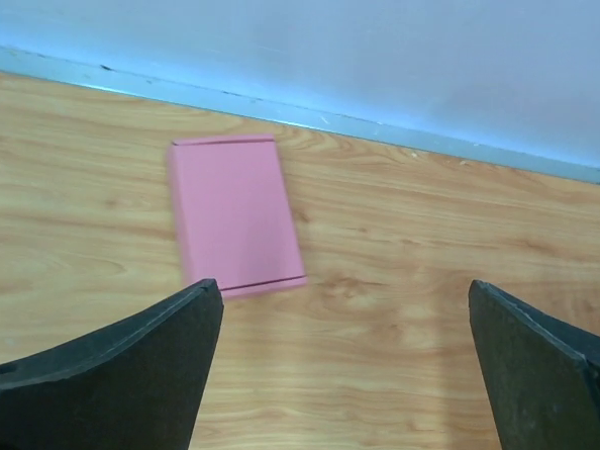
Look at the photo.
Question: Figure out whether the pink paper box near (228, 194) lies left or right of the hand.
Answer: left

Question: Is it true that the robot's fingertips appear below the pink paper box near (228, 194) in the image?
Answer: yes

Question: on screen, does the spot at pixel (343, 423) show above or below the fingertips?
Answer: below

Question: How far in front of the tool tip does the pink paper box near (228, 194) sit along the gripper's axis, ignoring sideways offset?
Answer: 158 millimeters

